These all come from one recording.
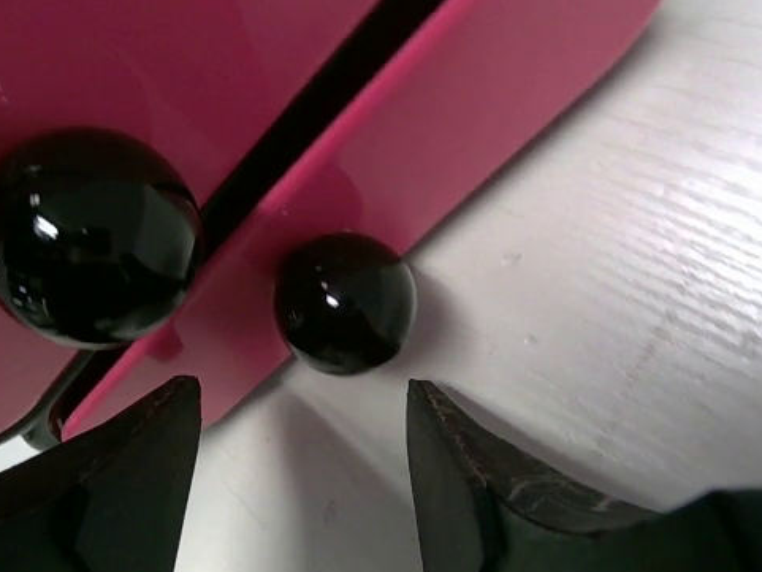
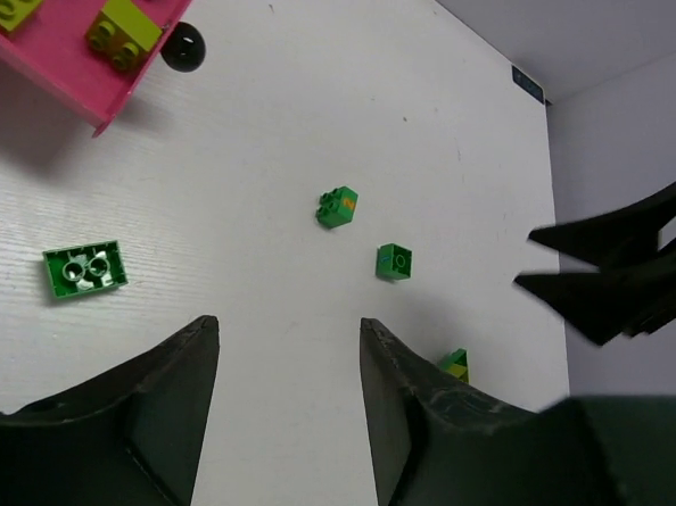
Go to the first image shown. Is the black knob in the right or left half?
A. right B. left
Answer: B. left
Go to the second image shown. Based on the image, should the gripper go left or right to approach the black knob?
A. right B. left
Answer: B. left
